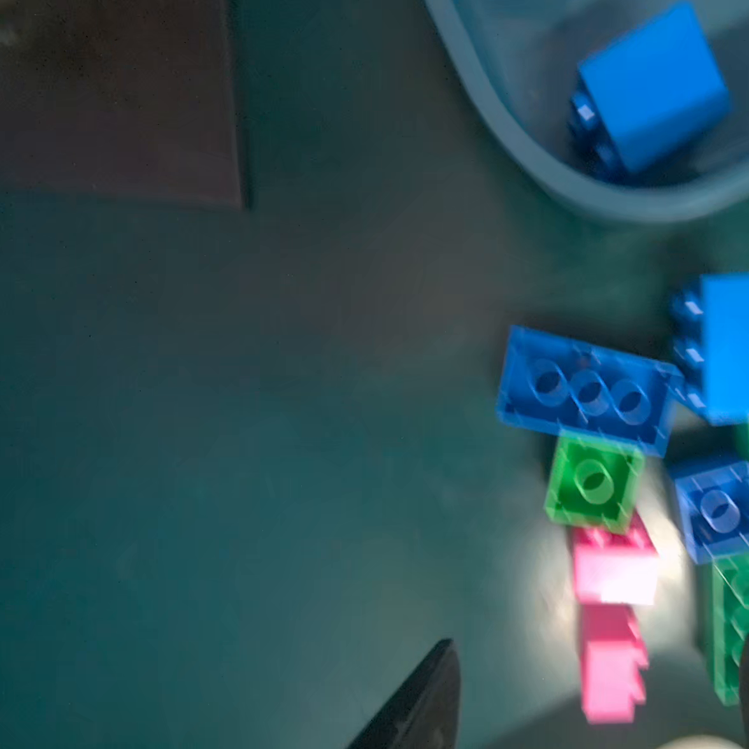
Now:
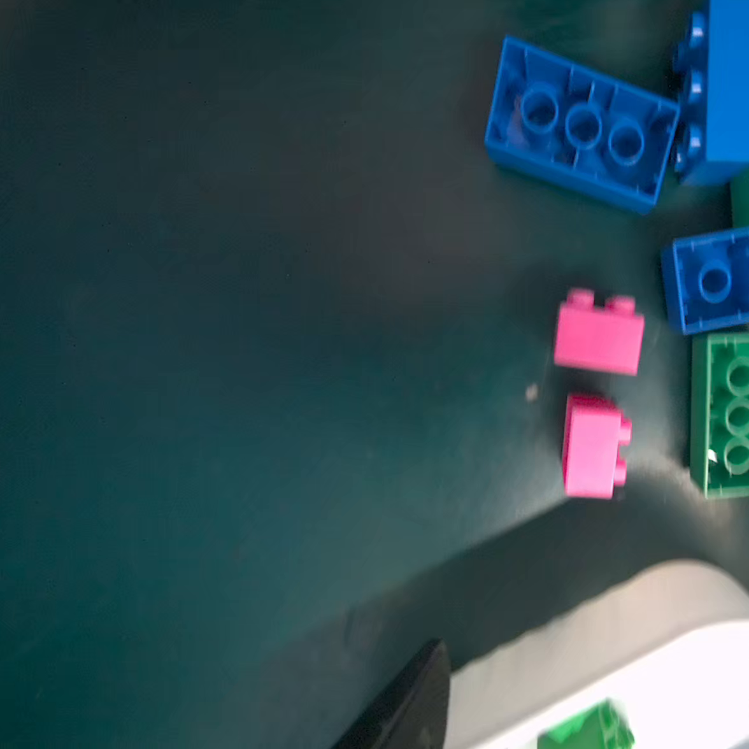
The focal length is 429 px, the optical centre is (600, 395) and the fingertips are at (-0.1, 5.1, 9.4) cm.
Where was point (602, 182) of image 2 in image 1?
[607, 437]
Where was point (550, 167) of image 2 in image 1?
[558, 429]
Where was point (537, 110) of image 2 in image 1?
[543, 378]
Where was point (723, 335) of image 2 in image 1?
[731, 560]
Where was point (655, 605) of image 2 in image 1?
out of view
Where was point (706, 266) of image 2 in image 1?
[712, 501]
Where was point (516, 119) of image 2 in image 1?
[525, 392]
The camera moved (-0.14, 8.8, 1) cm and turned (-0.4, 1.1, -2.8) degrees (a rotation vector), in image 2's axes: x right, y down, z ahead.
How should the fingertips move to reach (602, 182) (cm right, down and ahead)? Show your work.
Match in image 1: (607, 437)
Lens distortion: small
Corrected for the turn = (607, 437) rotated by (0.4, -1.1, 2.8) degrees = (597, 434)
Disparity in y = 434 - 182 = 252 px
Pixels from centre = 434 - 395 = 39 px
Depth = (focal length * move down - pixels from centre * move ahead) / disparity = (429 * 8.8 - 39 * 1) / 252 = (3775.2 - 39) / 252 = 3736.2 / 252 = 14.8 cm
Right of the camera ≈ 0.0 cm
Down from the camera ≈ -6.9 cm
Offset = (right, down, depth) - fingertips = (0.0, -6.9, 14.8) - (-0.1, 5.1, 9.4) = (0.1, -12.0, 5.4) cm
If I closed now, would that point be between the fingertips? no
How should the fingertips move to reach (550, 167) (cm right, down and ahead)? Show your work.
Match in image 1: (558, 429)
Lens distortion: small
Corrected for the turn = (558, 429) rotated by (0.4, -1.1, 2.8) degrees = (548, 424)
Disparity in y = 424 - 167 = 257 px
Pixels from centre = 424 - 395 = 29 px
Depth = (focal length * move down - pixels from centre * move ahead) / disparity = (429 * 8.8 - 29 * 1) / 257 = (3775.2 - 29) / 257 = 3746.2 / 257 = 14.6 cm
Right of the camera ≈ -1.7 cm
Down from the camera ≈ -7.3 cm
Offset = (right, down, depth) - fingertips = (-1.7, -7.3, 14.6) - (-0.1, 5.1, 9.4) = (-1.6, -12.4, 5.2) cm
If I closed now, would that point be between the fingertips? no
